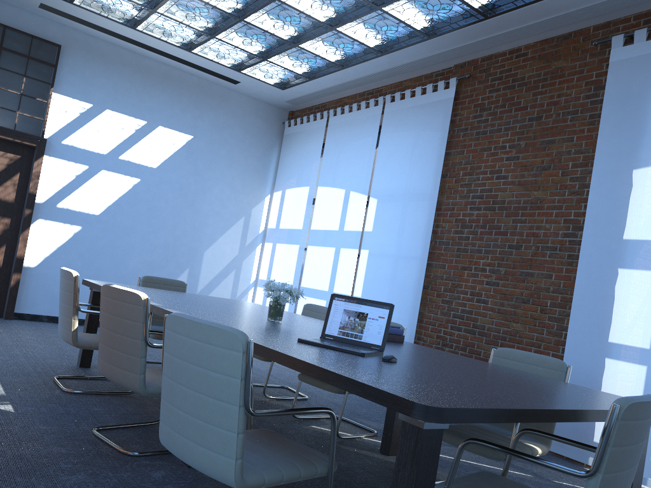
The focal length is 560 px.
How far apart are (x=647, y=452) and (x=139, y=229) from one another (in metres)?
6.89

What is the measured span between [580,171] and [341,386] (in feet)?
13.5

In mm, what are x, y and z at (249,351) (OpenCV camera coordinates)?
(-262, 294, 1944)

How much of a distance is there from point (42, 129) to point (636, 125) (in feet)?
22.8

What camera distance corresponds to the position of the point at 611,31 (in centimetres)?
520

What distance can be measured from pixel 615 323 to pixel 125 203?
258 inches

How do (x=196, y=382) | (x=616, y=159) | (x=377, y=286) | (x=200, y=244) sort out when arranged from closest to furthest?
(x=196, y=382) < (x=616, y=159) < (x=377, y=286) < (x=200, y=244)

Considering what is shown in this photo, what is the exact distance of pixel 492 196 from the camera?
598cm

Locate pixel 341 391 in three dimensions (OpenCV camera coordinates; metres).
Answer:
(0.12, 0.94, 4.24)

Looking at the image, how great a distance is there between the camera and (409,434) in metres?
1.88

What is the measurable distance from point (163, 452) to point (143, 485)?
47 centimetres

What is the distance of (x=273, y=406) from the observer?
4.96 meters

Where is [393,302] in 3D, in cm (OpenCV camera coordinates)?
(83, 44, 681)

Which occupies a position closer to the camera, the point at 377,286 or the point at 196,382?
the point at 196,382

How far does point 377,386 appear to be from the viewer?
6.44 feet

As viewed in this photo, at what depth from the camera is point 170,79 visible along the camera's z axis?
333 inches

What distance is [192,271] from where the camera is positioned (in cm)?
890

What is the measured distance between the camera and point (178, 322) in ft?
7.17

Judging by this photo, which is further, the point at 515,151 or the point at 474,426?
the point at 515,151

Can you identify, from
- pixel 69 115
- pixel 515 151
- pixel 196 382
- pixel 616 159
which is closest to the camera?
pixel 196 382

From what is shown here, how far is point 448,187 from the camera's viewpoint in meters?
6.50

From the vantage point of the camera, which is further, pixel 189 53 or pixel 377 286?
pixel 189 53

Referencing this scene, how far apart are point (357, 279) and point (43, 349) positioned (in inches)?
148
